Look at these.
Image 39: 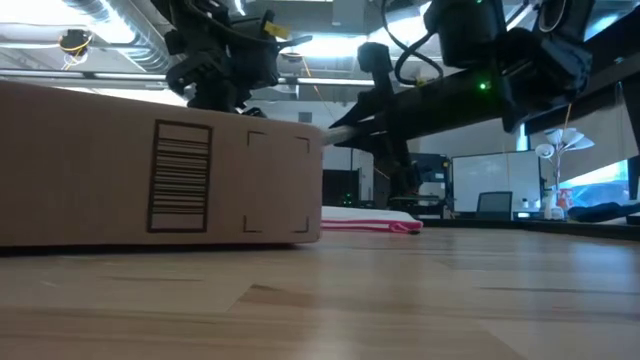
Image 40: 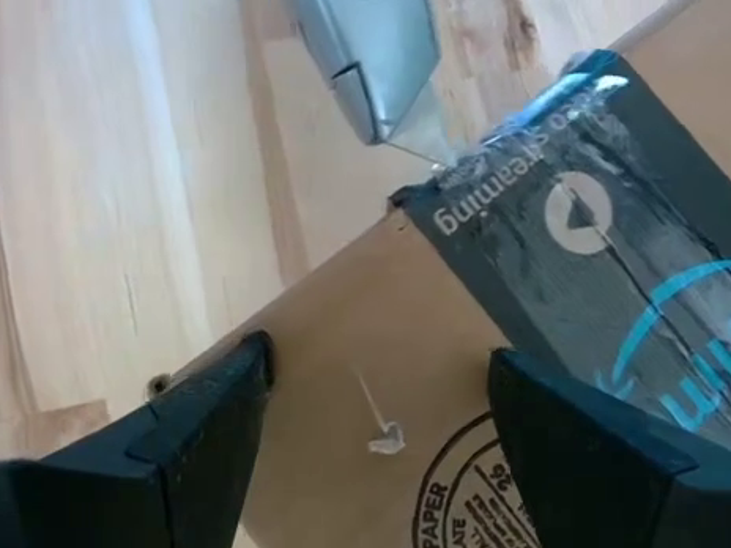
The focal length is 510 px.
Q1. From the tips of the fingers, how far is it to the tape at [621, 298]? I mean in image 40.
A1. ~56 millimeters

